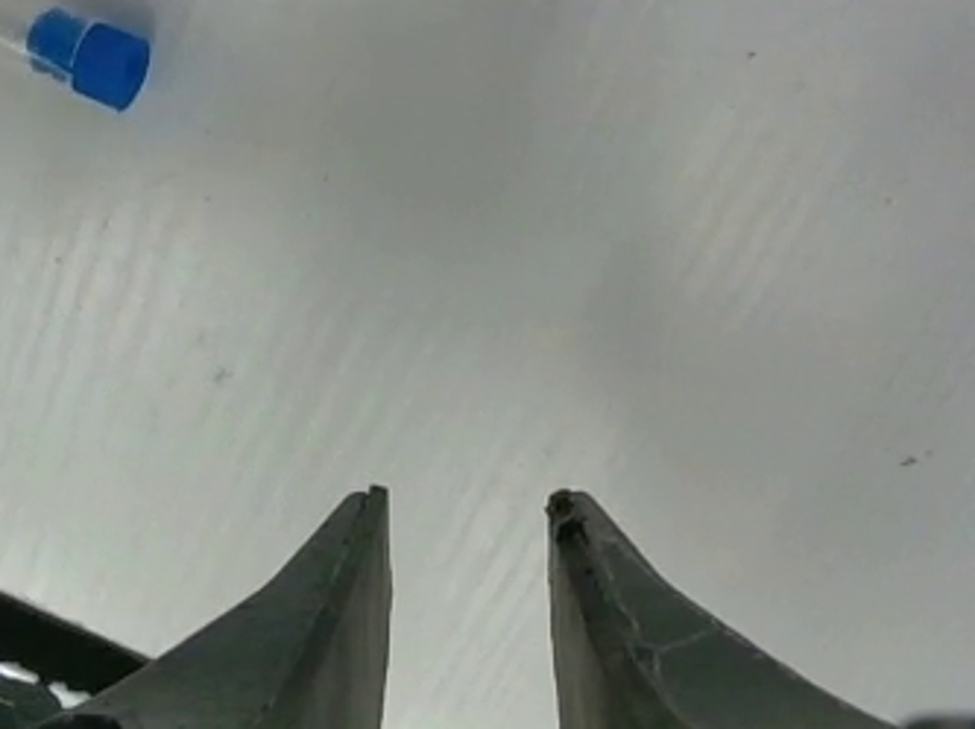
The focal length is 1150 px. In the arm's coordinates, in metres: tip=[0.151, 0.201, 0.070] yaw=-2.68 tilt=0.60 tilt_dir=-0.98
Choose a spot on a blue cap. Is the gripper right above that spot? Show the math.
Blue cap: at (103, 60)
Spot straight below the gripper: (502, 377)
Offset right in the picture ≈ -0.065 m
Offset up in the picture ≈ 0.057 m
Picture right, in the arm's axes = (cos(yaw), sin(yaw)) = (cos(-2.68), sin(-2.68)) = (-0.895, -0.445)
Picture up, in the arm's axes = (-sin(yaw), cos(yaw)) = (0.445, -0.895)
Move = offset right * picture right + offset up * picture up = -0.065 * (-0.895, -0.445) + 0.057 * (0.445, -0.895) = (0.084, -0.022) m
Target = tip + move = (0.151, 0.201) + (0.084, -0.022) = (0.235, 0.179) m
Length of the move = sqrt(0.084^2 + (-0.022)^2) = 0.087 m
Lined up (within 0.02 m)? 0.087 >= 0.02, so no
